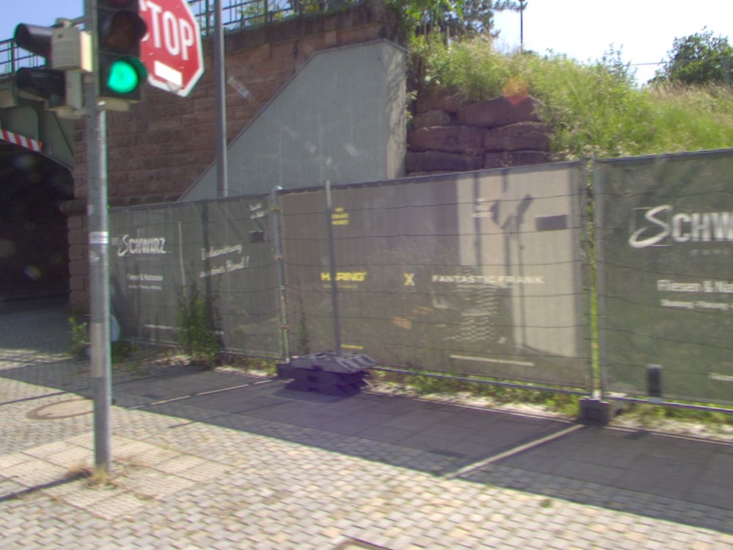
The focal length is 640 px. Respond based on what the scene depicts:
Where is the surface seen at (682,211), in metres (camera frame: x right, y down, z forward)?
(2.23, -0.43, 4.35)

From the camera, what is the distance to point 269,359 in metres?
7.28

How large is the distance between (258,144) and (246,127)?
61 cm

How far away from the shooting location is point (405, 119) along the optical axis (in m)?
11.5

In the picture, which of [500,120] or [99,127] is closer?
[99,127]

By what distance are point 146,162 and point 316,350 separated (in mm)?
9635

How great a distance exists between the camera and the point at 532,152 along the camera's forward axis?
10842mm

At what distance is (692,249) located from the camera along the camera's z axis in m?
4.33

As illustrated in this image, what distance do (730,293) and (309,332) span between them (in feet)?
13.6

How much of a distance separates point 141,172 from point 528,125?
29.0ft

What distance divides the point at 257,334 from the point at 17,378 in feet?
9.59

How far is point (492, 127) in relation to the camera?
38.1 feet

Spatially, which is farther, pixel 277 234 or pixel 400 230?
pixel 277 234

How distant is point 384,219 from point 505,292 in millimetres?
1418

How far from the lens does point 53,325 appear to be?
43.6ft

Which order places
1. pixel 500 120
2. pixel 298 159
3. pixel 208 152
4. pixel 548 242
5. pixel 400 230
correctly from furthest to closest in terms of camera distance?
pixel 208 152 > pixel 298 159 > pixel 500 120 > pixel 400 230 > pixel 548 242

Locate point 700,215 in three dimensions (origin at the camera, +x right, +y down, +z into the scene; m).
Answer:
(2.33, -0.40, 4.29)

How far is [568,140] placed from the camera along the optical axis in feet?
34.5

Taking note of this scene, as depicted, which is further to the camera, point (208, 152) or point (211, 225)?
point (208, 152)

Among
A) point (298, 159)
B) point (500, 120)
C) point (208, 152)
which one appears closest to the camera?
point (500, 120)

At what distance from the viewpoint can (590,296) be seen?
4.89 metres

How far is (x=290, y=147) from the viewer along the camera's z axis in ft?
40.3

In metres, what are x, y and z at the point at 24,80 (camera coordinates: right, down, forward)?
(-2.22, -1.22, 4.36)
